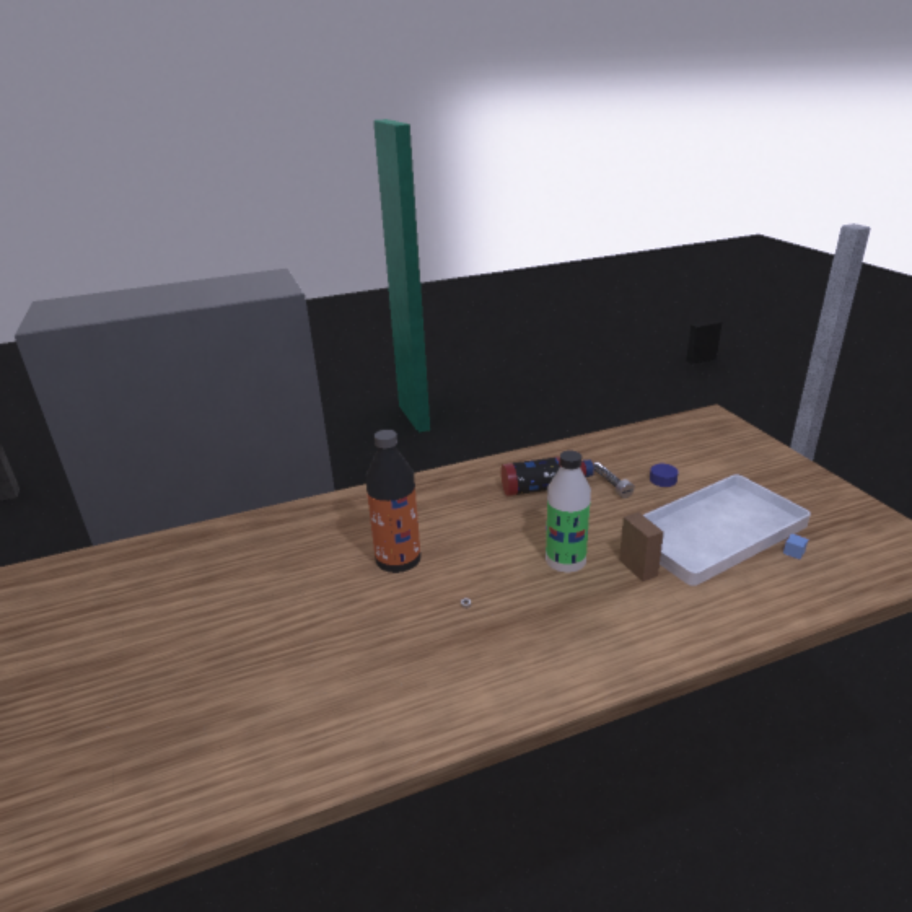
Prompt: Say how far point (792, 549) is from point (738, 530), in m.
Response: 0.085

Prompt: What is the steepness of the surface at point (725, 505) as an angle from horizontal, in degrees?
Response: 0

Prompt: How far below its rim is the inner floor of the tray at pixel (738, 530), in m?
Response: 0.019

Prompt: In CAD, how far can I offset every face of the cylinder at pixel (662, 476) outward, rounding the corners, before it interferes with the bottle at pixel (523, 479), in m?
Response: 0.102

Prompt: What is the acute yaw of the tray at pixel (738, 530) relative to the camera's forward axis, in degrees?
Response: 60

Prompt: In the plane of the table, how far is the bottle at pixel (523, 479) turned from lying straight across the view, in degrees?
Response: 11

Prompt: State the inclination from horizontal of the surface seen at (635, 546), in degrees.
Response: 90

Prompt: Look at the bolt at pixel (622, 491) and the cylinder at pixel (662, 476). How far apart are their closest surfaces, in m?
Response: 0.052

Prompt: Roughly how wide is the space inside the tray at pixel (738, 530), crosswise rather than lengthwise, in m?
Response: 0.137

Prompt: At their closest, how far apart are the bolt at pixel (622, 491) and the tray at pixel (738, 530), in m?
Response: 0.071

